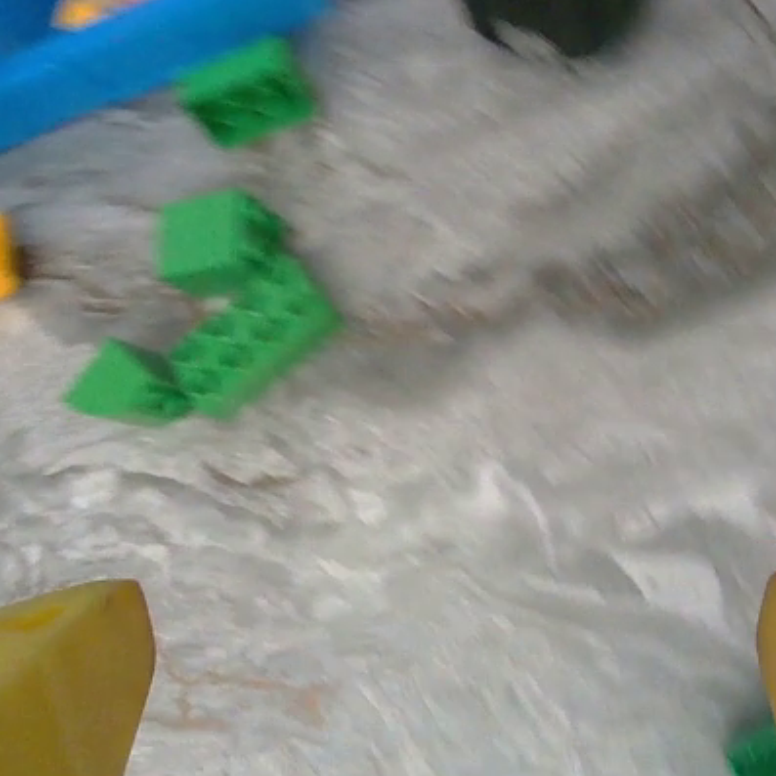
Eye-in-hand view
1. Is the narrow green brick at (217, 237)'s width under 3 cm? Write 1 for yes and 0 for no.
0
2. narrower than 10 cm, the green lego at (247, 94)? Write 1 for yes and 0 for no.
1
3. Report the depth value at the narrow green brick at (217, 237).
29.3 cm.
